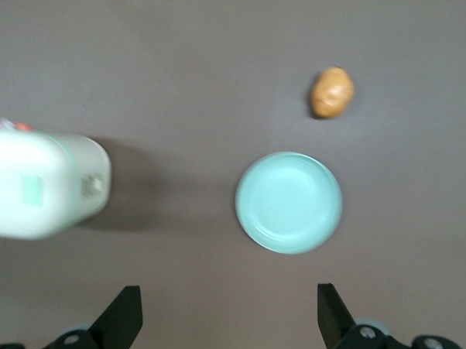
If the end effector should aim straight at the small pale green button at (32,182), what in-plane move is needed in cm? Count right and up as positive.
[-30.3, 1.5]

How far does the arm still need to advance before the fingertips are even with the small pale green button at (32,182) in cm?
26.8

